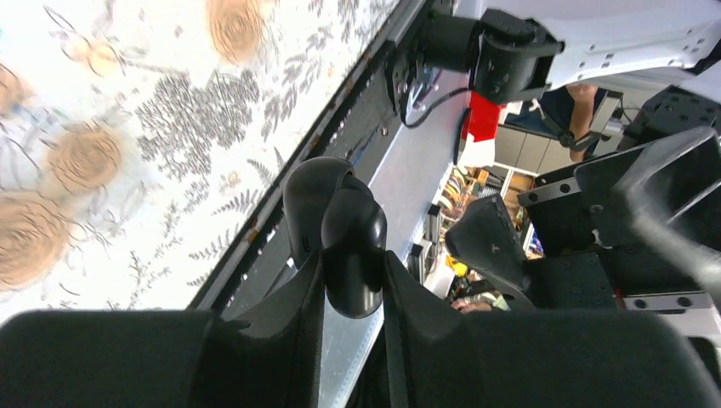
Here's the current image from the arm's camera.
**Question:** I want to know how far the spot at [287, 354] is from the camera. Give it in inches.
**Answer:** Approx. 2.5 in.

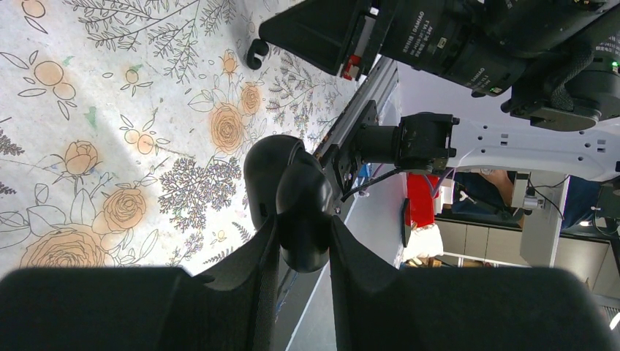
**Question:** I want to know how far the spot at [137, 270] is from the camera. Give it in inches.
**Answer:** Approx. 1.4 in.

